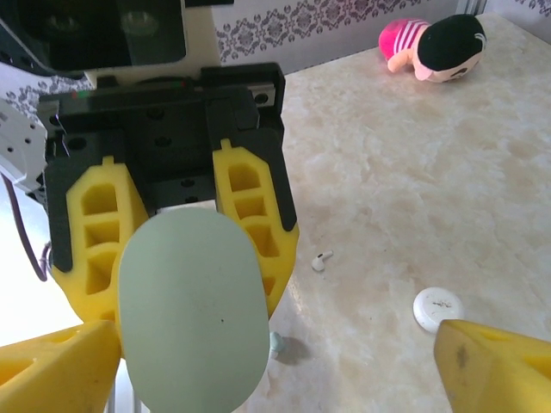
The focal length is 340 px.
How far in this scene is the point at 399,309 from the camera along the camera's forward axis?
371 mm

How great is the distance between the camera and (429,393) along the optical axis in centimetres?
32.0

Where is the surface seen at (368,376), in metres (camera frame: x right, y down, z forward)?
(0.093, 0.167, 0.337)

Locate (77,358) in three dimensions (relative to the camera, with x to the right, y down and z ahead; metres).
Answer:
(-0.044, 0.033, 0.075)

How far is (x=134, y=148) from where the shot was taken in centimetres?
13.5

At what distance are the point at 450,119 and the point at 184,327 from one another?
0.559m

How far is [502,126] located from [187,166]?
20.74 inches

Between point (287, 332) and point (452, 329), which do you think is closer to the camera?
point (452, 329)

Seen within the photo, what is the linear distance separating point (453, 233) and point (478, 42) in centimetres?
32.3

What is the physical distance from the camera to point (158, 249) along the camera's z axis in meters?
0.093

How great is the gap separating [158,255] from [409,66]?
2.160 ft

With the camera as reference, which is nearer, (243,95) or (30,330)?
(243,95)

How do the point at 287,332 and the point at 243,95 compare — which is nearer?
the point at 243,95

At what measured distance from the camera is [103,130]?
12.2cm

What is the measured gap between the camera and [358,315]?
374 millimetres

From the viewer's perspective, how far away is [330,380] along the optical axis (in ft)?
1.117

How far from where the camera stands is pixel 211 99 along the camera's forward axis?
130 millimetres

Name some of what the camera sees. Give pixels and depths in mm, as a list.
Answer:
- table (448,172): 469 mm
- whitish earbud (320,260): 412 mm
